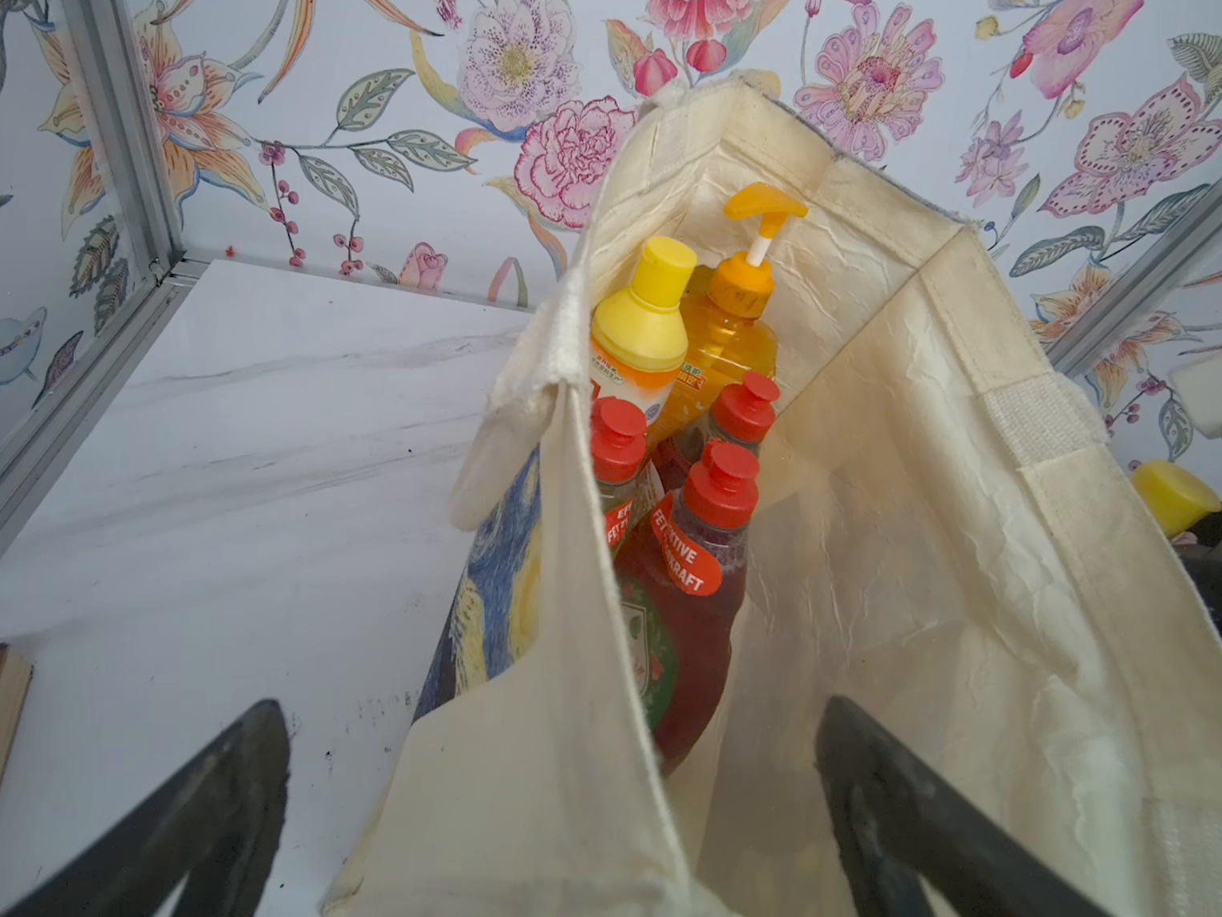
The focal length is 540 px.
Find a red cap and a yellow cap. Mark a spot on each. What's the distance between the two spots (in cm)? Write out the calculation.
Red cap: at (719, 486), depth ≈ 21.9 cm
Yellow cap: at (1177, 496), depth ≈ 23.0 cm
Gap in the image plane ≈ 20.0 cm
Depth gap = 23.0 − 21.9 = 1.1 cm
Straight-line distance = √(gap in the image plane² + depth gap²) = √(20.0² + 1.1²) = 20.0 cm
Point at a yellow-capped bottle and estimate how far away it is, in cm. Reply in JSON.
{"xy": [731, 343], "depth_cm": 31.9}
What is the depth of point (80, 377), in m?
0.470
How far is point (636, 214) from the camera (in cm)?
26.0
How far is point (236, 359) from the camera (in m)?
0.480
